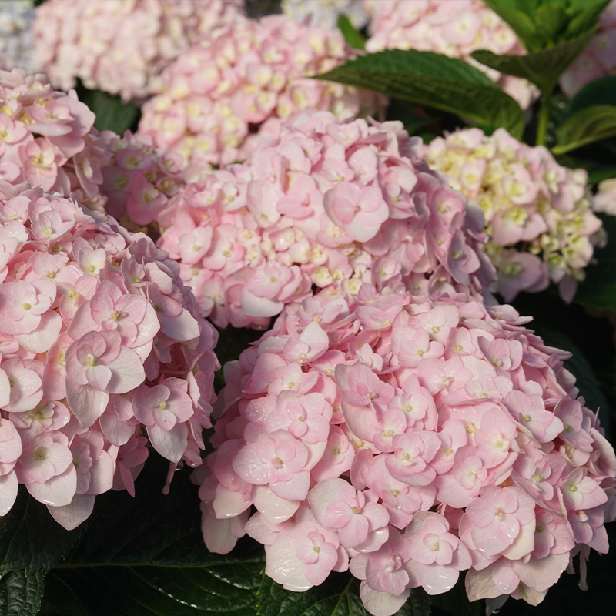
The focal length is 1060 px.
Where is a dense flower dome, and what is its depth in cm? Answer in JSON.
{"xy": [321, 222], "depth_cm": 50.1}
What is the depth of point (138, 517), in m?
0.479
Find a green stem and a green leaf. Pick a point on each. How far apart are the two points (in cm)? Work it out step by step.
Green stem: at (543, 118), depth ≈ 67.8 cm
Green leaf: at (433, 85), depth ≈ 61.0 cm
Offset across the image ≈ 7.9 cm
Depth offset = 67.8 - 61.0 = 6.8 cm
Distance = √(offset across the image² + depth offset²) = √(7.9² + 6.8²) = 10.4 cm
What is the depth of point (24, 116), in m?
0.498
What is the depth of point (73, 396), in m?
0.399
